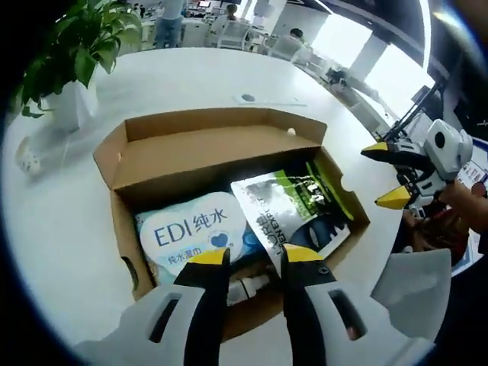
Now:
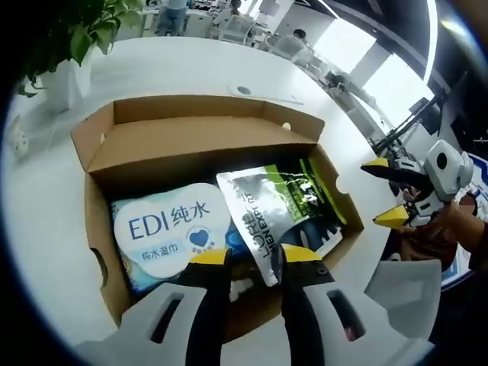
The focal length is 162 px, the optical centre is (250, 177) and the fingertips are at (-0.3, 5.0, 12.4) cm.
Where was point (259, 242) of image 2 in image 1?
[272, 240]
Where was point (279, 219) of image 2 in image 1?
[290, 220]
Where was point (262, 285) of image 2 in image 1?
[277, 281]
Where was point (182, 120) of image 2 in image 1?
[192, 133]
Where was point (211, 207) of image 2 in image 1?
[228, 213]
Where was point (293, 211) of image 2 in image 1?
[302, 211]
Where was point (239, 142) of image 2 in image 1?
[248, 153]
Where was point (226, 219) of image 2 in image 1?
[243, 223]
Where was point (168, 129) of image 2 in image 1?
[180, 143]
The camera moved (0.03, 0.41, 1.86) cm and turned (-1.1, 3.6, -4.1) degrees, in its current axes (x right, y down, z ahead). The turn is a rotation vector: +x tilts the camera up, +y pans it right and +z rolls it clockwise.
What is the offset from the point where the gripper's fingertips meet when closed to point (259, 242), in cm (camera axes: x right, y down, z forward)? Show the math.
Same point in image 1: (272, 240)
Lens distortion: small
With the camera's turn undone = (272, 240) rotated by (1.1, -3.6, 4.1) degrees = (257, 237)
Parallax in y = 237 − 242 = -5 px, too small to triangulate
Estimated depth ≈ 14.0 cm
Right of the camera ≈ 0.8 cm
Down from the camera ≈ 5.9 cm
Offset = (right, down, depth) − fingertips = (0.8, 5.9, 14.0) − (-0.3, 5.0, 12.4) = (1.1, 0.9, 1.6) cm
Between the fingers? no
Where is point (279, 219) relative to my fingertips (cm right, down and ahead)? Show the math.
Same point in image 1: (290, 220)
Lens distortion: small
With the camera's turn undone = (290, 220) rotated by (1.1, -3.6, 4.1) degrees = (276, 218)
Parallax in x = 276 − 279 = -3 px, too small to triangulate
Estimated depth ≈ 16.1 cm
Right of the camera ≈ 3.0 cm
Down from the camera ≈ 4.4 cm
Offset = (right, down, depth) − fingertips = (3.0, 4.4, 16.1) − (-0.3, 5.0, 12.4) = (3.3, -0.6, 3.7) cm
Between the fingers? no
